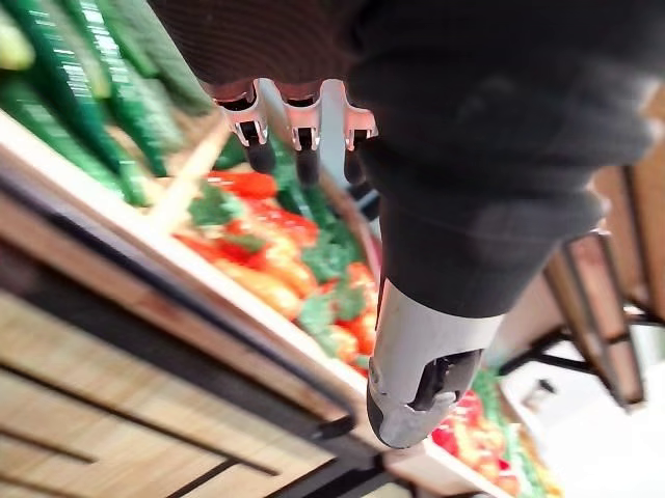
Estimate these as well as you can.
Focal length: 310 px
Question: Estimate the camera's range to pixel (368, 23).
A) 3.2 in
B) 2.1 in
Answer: B) 2.1 in

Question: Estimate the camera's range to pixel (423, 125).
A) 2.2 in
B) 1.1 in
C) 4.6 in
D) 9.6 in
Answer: A) 2.2 in

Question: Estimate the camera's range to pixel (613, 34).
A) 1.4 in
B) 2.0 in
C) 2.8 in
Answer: A) 1.4 in

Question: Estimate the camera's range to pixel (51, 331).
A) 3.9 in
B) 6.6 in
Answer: B) 6.6 in

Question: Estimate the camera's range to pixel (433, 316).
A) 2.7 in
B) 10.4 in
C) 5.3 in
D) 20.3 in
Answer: A) 2.7 in

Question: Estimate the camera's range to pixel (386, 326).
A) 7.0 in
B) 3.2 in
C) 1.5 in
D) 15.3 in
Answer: B) 3.2 in

